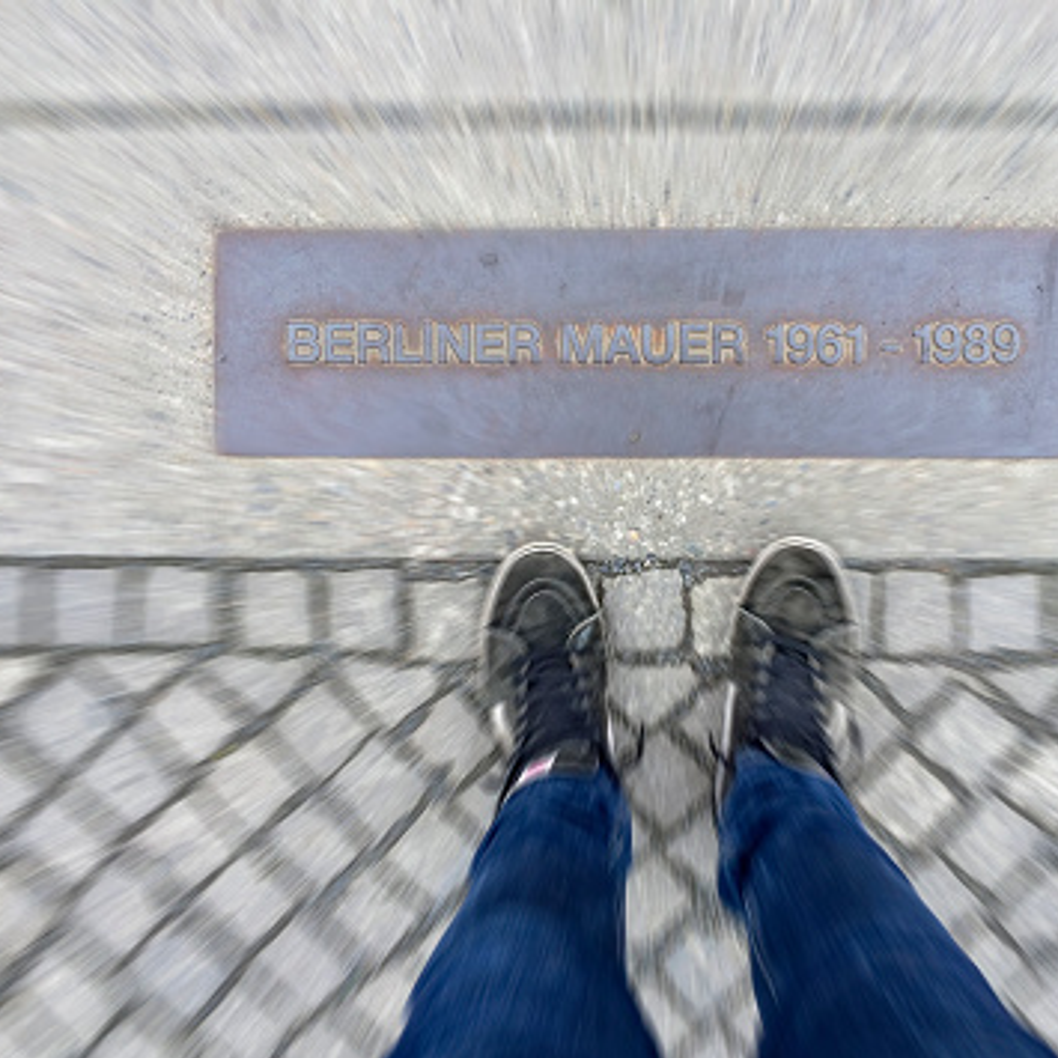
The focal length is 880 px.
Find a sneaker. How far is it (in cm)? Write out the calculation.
Pixel: (791, 663)
Endpoints: (716, 815), (809, 540)
Span in pixels = √((809 - 716)² + (815 - 540)²) = 290 px
Physical span ≈ 27.8 cm
Distance = focal length · physical span / span in pixels = 880 · 27.8 / 290 = 84.4 cm
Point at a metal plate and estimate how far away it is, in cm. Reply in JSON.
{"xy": [657, 344], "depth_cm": 83.9}
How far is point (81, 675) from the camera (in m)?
0.85
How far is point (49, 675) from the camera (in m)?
0.85
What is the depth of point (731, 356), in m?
0.84
